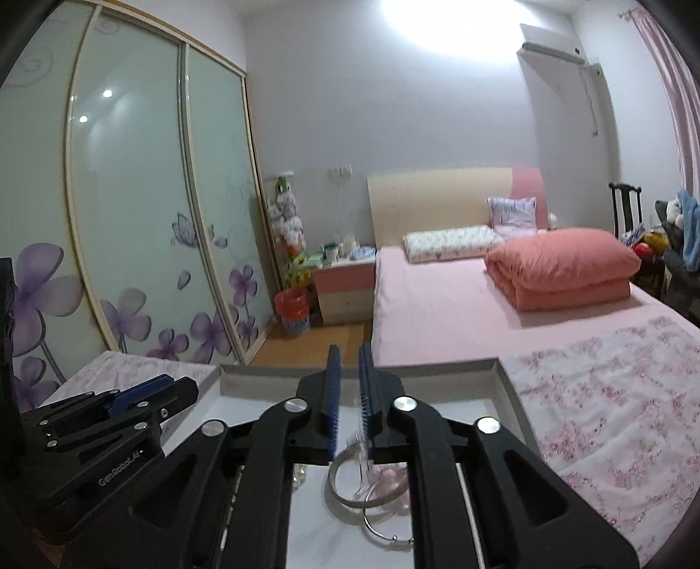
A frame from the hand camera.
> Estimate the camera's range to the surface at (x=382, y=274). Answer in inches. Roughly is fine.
62in
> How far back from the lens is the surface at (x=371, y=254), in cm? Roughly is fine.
193cm
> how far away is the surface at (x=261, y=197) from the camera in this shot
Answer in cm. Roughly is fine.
207cm
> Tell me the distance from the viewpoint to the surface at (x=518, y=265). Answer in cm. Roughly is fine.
91cm
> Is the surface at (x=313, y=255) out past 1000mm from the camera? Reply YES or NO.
YES
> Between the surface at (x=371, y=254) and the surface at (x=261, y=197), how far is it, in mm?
1027mm
